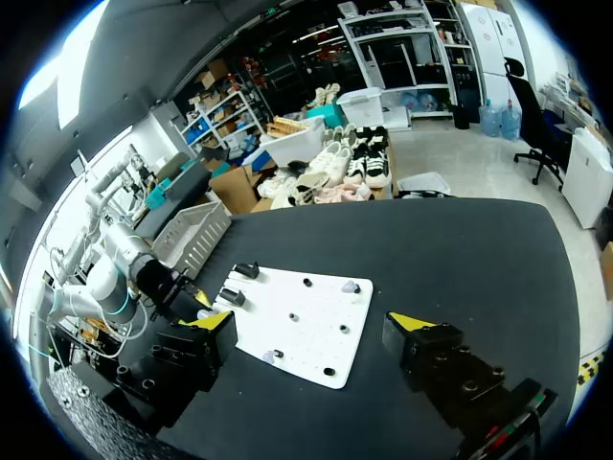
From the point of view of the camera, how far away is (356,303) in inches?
10.42

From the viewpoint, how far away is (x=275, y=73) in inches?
106.56

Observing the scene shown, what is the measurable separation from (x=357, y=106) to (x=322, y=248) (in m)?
1.173

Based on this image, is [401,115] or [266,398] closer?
[266,398]

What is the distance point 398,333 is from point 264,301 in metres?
0.285

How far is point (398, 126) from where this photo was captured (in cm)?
108.2

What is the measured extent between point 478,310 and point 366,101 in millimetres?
1315

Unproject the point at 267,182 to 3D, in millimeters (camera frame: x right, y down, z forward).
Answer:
(-246, -332, 1104)

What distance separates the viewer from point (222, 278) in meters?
0.432

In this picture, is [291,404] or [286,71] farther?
[286,71]

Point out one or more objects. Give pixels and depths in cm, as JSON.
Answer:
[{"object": "board", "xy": [306, 332], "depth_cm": 26.4}]

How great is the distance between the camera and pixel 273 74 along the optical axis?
2.722 m

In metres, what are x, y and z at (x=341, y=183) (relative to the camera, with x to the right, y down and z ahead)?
(0.144, -0.269, 0.917)

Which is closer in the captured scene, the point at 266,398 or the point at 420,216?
the point at 266,398

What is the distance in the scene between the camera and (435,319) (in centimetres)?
20.8

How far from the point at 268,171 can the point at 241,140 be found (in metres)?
1.879

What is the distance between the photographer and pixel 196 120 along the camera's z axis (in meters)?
3.174

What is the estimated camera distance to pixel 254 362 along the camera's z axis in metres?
0.266
